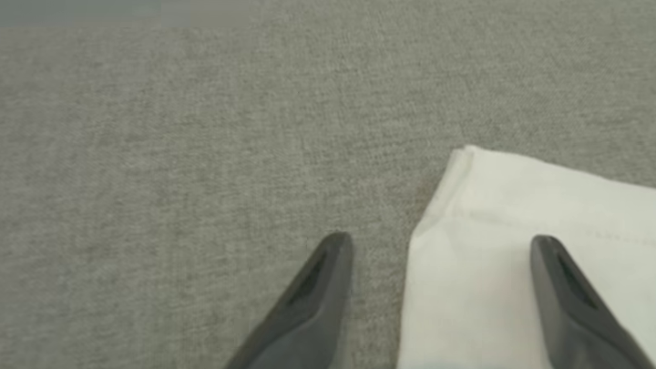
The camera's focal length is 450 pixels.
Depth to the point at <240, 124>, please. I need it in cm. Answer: 14.0 centimeters
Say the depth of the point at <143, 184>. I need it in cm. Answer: 13.1 centimeters
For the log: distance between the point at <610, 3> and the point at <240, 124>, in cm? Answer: 14.6 centimeters
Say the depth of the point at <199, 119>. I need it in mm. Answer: 142 millimeters
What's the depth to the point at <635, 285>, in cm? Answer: 9.7 centimeters
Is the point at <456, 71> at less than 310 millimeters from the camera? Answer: yes
